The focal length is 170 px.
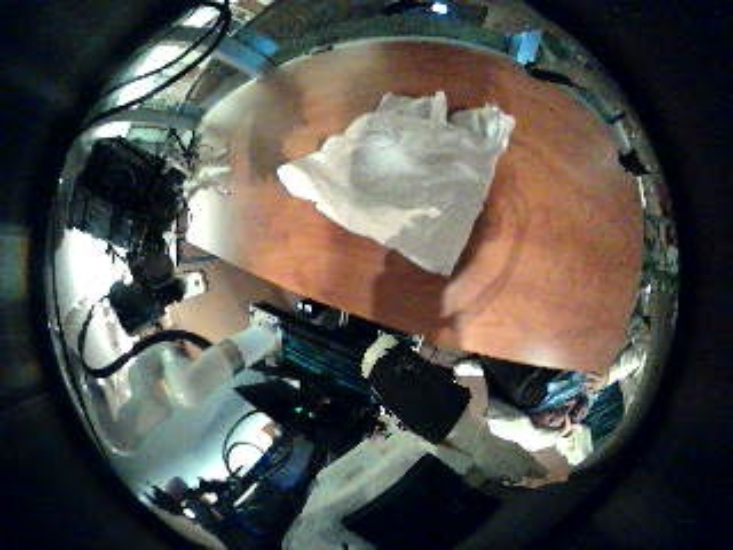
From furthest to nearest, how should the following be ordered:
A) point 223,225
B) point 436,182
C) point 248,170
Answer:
point 223,225, point 248,170, point 436,182

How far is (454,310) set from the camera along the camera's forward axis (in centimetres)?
24.6

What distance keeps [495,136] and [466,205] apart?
0.407ft

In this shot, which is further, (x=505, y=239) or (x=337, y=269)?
(x=337, y=269)

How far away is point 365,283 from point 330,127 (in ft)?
0.97

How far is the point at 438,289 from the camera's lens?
25.0cm

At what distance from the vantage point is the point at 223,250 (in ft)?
1.40

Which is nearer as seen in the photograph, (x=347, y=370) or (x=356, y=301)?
(x=356, y=301)

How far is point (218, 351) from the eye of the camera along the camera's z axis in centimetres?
31.3

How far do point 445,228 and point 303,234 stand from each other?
245 millimetres

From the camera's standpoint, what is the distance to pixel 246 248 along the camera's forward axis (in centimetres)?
38.3

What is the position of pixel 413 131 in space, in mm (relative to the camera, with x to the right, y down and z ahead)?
(70, -186, 186)

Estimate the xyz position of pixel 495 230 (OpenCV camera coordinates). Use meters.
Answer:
(0.194, -0.058, 0.205)

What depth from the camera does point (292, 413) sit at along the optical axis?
35.7 cm

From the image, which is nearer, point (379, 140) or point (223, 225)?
point (379, 140)

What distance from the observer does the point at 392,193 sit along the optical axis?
0.21 metres

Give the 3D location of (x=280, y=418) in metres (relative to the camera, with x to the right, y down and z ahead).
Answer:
(-0.198, 0.364, 0.316)

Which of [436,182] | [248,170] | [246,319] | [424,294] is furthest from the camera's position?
[246,319]

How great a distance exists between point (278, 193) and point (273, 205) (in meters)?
0.03

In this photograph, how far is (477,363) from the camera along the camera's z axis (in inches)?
32.61

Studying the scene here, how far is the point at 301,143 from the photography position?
0.29m

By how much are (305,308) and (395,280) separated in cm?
29.9

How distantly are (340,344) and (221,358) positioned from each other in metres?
0.29
